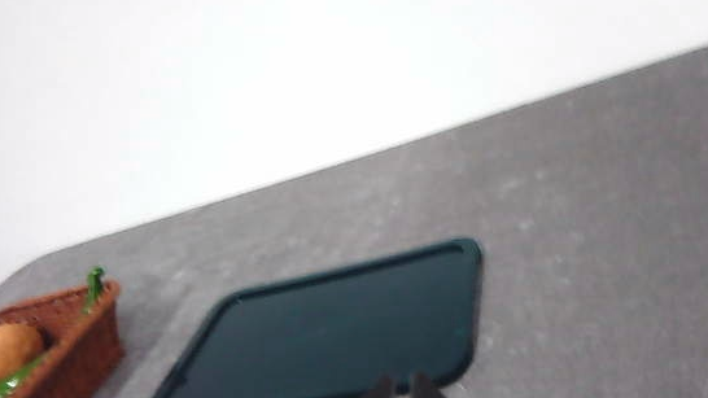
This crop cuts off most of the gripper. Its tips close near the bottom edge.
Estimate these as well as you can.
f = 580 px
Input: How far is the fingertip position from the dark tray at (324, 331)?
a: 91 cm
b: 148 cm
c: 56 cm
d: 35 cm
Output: d: 35 cm
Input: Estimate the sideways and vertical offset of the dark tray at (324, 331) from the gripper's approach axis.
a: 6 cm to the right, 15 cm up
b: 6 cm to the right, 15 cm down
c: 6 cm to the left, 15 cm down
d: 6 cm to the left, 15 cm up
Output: c: 6 cm to the left, 15 cm down
